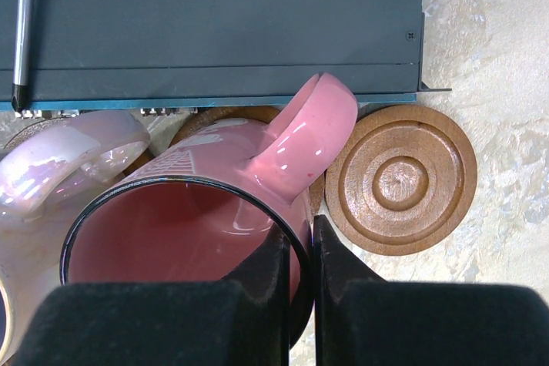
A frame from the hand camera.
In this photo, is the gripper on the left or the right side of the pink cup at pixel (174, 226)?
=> Right.
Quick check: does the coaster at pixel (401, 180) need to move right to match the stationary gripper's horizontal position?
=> No.
